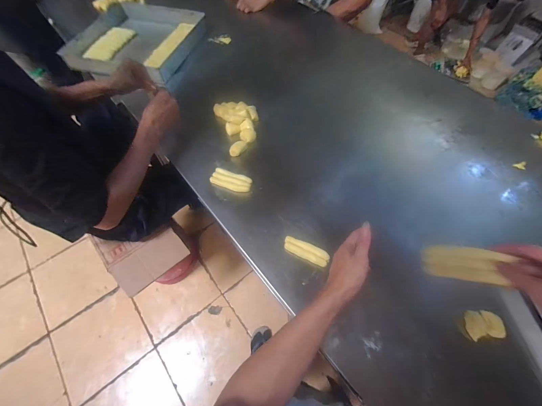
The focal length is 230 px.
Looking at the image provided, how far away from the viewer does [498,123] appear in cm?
91.2

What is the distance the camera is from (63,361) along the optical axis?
1.203 metres

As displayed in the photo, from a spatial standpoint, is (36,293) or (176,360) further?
(36,293)

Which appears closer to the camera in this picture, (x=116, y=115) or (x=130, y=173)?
(x=130, y=173)

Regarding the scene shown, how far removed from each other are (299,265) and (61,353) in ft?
4.854

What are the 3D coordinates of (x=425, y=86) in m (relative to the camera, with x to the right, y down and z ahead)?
(0.707, -0.532, 1.067)

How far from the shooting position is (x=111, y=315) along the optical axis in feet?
4.320

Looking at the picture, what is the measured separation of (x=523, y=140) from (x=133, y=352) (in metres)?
1.978

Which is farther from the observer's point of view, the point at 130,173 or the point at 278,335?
the point at 130,173

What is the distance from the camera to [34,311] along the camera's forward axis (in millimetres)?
1390

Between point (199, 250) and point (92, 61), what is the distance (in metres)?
1.028

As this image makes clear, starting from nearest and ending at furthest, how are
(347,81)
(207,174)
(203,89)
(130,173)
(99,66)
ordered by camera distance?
(130,173) < (207,174) < (99,66) < (203,89) < (347,81)

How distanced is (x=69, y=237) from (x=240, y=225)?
20.87 inches

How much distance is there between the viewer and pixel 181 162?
2.176 feet

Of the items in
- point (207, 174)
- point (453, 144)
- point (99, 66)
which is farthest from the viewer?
point (99, 66)

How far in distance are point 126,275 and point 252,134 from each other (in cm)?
63.7

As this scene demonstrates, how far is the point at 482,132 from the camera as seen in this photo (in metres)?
0.953

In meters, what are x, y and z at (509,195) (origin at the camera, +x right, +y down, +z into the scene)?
(0.636, -0.020, 0.622)

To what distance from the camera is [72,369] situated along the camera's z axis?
1.199m

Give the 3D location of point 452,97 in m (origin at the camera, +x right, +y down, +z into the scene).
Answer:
(0.787, -0.458, 1.010)

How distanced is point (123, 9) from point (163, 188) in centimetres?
94.4

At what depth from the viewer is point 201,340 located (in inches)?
48.73

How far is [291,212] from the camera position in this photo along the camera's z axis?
0.617 metres
